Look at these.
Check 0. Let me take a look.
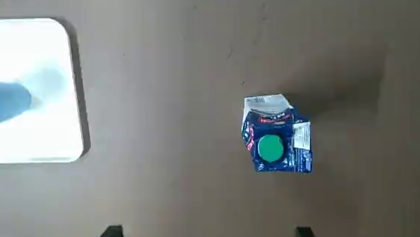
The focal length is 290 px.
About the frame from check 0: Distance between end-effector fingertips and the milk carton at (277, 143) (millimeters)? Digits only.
223
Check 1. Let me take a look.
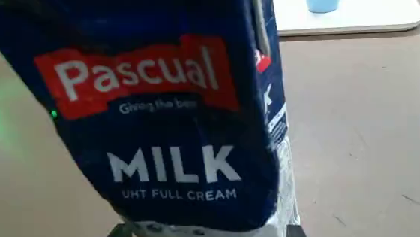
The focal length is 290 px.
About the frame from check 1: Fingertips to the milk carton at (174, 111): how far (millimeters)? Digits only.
96
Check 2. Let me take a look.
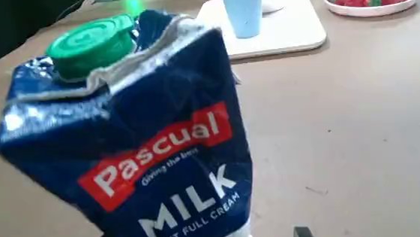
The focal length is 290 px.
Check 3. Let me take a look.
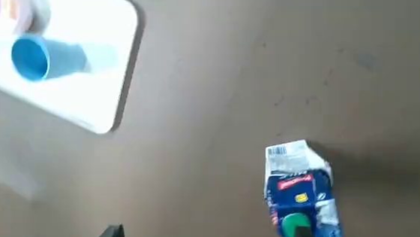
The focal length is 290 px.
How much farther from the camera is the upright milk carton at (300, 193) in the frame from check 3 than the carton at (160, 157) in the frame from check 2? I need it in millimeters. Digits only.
258
